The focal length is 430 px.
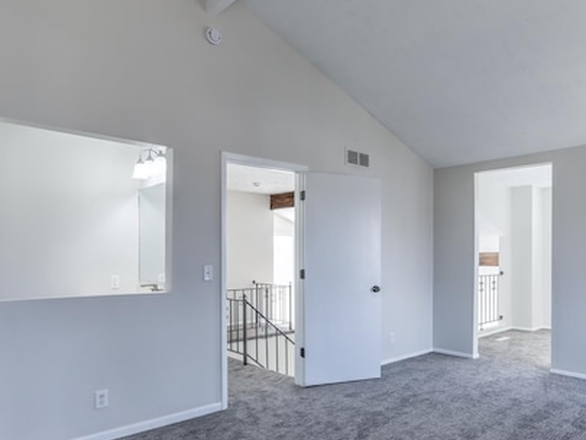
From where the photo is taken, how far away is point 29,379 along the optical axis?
9.19 ft

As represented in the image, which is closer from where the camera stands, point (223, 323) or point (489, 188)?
point (223, 323)

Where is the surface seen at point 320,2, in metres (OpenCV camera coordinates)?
(0.24, -1.79, 3.74)

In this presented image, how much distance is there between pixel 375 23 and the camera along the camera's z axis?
376cm

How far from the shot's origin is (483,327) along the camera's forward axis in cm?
694

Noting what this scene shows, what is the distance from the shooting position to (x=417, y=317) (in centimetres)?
542

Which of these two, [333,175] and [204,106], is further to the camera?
[333,175]

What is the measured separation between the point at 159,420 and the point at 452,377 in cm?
294

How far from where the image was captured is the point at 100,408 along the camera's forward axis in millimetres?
3049

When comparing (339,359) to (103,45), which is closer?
(103,45)

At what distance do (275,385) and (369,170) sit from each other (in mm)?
2581

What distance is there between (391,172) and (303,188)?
141cm

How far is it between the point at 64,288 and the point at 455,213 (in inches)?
179

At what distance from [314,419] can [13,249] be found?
3.08 meters

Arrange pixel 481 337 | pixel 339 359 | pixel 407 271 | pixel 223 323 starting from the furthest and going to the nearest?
pixel 481 337 → pixel 407 271 → pixel 339 359 → pixel 223 323

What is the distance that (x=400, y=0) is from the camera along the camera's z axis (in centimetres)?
346

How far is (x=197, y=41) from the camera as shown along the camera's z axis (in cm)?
373

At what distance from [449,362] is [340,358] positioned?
155 cm

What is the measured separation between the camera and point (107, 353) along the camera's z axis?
312cm

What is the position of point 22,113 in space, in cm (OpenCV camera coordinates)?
(-170, -66, 291)

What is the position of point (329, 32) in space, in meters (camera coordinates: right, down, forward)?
(0.34, -1.67, 4.04)

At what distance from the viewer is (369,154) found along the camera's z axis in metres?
4.99

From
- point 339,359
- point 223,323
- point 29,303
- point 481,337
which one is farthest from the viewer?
point 481,337
